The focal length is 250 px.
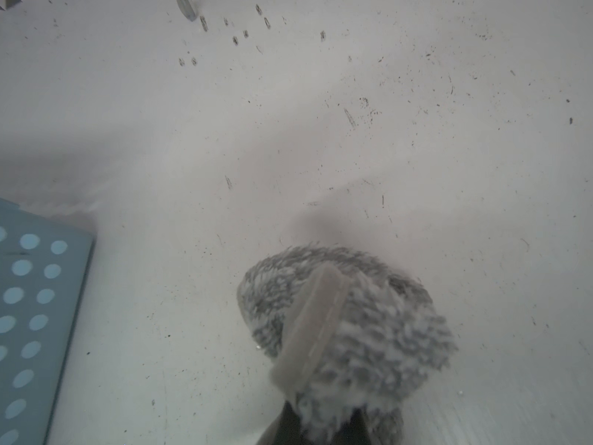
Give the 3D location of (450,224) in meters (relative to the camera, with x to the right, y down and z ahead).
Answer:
(0.089, 0.001, 0.143)

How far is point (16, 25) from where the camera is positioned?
29.6 centimetres

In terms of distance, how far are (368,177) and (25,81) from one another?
0.358m

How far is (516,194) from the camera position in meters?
0.140

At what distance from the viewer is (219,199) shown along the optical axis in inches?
7.01

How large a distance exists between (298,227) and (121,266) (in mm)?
128

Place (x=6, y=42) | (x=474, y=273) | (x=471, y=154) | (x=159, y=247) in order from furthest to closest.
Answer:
(x=6, y=42)
(x=159, y=247)
(x=471, y=154)
(x=474, y=273)

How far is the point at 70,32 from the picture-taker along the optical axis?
0.892 feet

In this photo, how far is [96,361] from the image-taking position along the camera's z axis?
0.512 feet

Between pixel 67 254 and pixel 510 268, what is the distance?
26.0cm

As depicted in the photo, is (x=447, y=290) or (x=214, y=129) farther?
(x=214, y=129)

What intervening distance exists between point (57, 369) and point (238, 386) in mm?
116

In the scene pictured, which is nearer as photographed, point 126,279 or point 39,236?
point 39,236

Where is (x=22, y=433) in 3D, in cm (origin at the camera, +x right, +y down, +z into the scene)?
(-15.0, 10.7, 13.4)

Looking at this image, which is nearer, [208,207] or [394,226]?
[394,226]

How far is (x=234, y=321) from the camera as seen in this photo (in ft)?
0.488

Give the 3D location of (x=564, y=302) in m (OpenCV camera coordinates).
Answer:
(0.132, 0.037, 0.119)

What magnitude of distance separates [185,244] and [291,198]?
0.080m

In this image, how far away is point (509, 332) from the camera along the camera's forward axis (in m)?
0.120

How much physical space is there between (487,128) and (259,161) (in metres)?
0.148

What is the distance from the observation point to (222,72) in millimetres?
213

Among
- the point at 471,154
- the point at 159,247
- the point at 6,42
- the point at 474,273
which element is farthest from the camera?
the point at 6,42

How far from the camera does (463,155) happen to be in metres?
0.154
